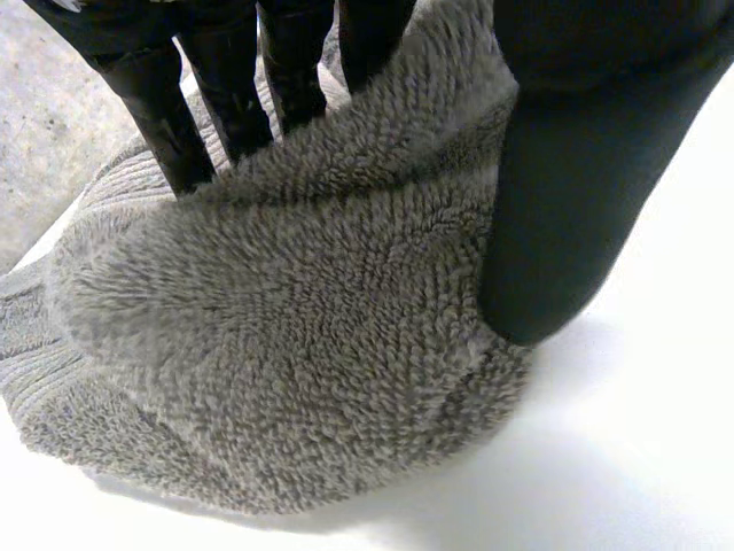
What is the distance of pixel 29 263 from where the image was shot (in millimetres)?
509

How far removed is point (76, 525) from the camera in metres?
0.263

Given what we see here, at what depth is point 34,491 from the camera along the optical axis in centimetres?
28.6

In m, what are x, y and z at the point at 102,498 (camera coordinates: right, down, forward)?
(-0.161, 0.133, 0.270)

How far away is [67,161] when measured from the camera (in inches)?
22.74

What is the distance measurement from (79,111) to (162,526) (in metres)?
0.569

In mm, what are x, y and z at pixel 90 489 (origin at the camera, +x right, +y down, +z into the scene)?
(-172, 130, 276)

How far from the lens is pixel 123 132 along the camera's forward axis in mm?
640

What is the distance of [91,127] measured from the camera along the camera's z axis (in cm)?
60.6

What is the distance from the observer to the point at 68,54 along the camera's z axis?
1.934ft

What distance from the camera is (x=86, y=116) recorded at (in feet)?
1.974

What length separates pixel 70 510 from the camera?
0.271 meters

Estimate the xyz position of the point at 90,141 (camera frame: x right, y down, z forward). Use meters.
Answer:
(-0.376, -0.186, 0.603)
